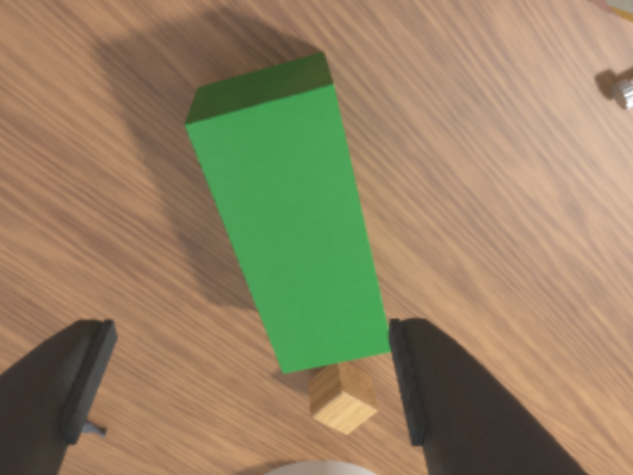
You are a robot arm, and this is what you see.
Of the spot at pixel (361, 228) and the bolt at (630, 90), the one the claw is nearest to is the spot at pixel (361, 228).
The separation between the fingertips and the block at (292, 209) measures 9.0 cm.
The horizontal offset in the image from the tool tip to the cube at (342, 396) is 4.0 cm to the right.
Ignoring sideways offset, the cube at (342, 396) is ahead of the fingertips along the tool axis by 10.5 cm.
